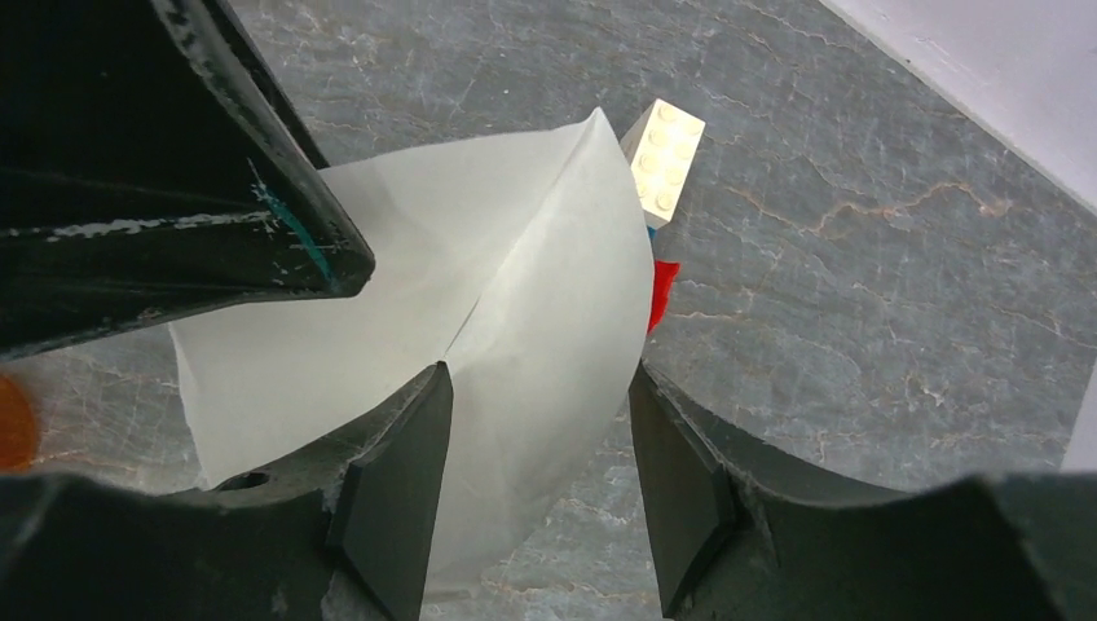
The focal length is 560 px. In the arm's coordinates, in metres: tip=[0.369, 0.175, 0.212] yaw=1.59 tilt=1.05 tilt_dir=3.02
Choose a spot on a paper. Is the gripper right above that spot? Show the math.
Paper: at (497, 219)
Where the gripper would land: (539, 375)
Gap right in the image ≈ -0.014 m
Gap up in the image ≈ 0.037 m
Image right, in the arm's axes = (cos(yaw), sin(yaw)) = (cos(1.59), sin(1.59)) = (-0.019, 1.000)
Image up, in the arm's axes = (-sin(yaw), cos(yaw)) = (-1.000, -0.019)
Move = gap right · image right + gap up · image up = -0.014 · (-0.019, 1.000) + 0.037 · (-1.000, -0.019) = (-0.037, -0.015) m
Target = tip + move = (0.369, 0.175) + (-0.037, -0.015) = (0.332, 0.160) m
Distance to move = √((-0.037)² + (-0.015)²) = 0.040 m
Lined up (within 0.02 m)? 0.040 ≥ 0.02, so no
